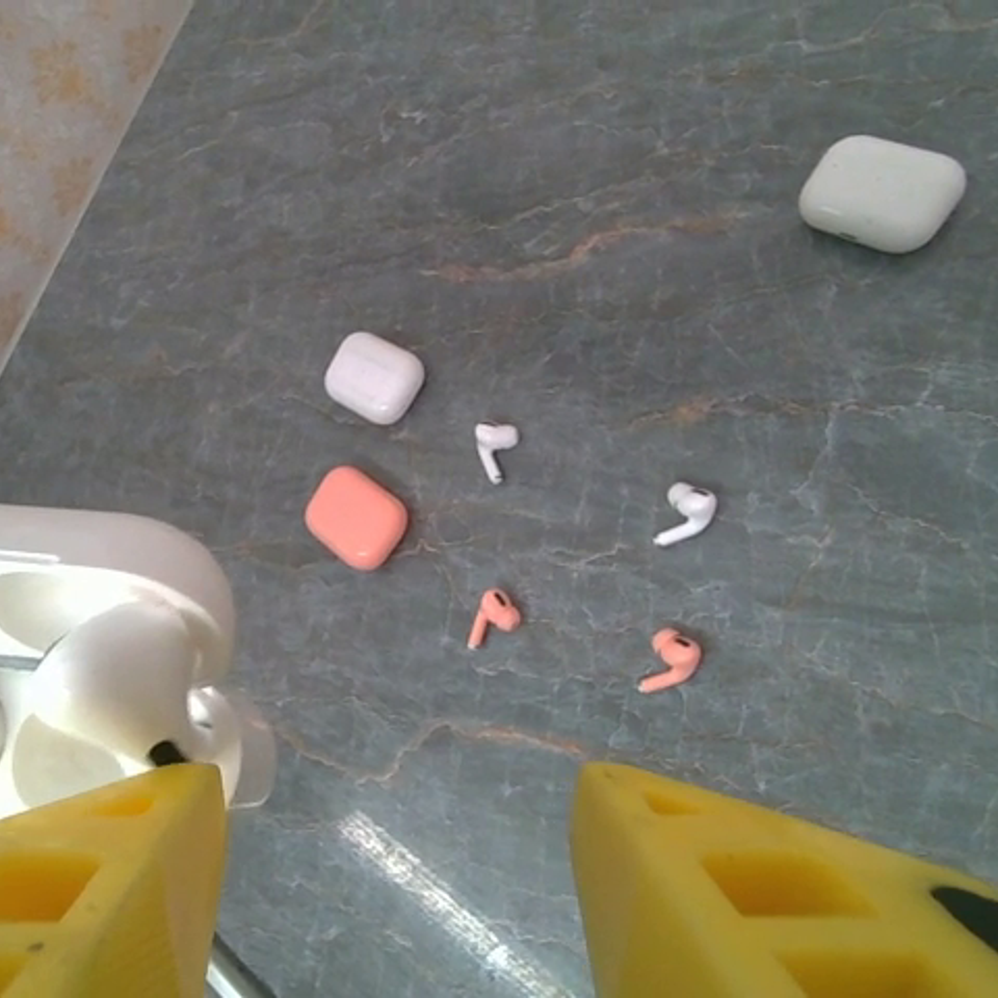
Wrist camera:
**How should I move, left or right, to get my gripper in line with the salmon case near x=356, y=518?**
left

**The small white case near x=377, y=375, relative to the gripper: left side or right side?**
left

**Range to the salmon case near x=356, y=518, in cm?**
44.5

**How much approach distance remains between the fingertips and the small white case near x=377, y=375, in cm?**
37.5

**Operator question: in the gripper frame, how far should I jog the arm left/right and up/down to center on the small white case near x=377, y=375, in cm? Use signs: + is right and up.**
-1.1, -7.0

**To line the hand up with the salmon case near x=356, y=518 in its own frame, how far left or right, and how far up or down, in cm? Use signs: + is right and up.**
-2.2, -13.5

